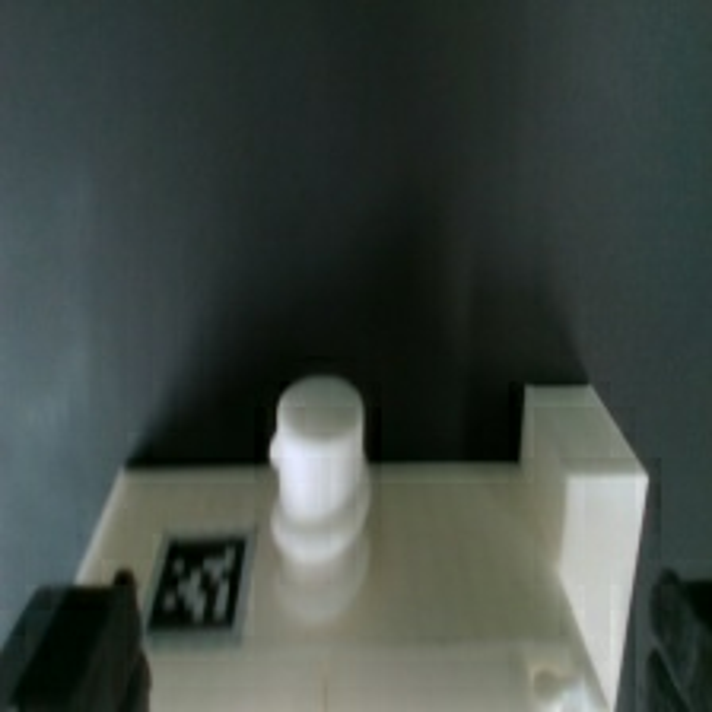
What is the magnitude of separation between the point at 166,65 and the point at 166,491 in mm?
65

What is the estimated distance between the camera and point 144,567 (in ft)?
0.41

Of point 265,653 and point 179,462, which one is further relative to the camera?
point 179,462

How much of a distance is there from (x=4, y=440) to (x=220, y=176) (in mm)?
79

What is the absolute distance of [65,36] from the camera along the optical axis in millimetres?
123

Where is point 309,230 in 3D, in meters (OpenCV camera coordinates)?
(-0.014, -0.018, 0.136)

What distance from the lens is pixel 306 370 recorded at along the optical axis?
0.474 ft

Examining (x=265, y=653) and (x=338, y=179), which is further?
(x=338, y=179)

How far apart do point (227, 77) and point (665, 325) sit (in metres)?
0.13

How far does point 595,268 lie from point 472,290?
35 mm

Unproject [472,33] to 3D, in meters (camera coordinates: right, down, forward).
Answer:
(0.028, -0.045, 0.127)

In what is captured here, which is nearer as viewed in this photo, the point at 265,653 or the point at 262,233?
the point at 265,653

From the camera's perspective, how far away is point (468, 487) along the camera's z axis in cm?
14.5

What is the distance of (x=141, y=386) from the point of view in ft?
0.47

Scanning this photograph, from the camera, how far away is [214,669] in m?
0.11

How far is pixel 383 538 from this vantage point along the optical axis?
0.431 feet

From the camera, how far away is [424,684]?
0.347 feet

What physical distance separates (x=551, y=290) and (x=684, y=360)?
0.04 metres

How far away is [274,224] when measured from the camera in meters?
0.14

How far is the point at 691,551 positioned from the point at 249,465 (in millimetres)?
143

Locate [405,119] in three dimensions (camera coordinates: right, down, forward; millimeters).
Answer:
(12, -34, 131)
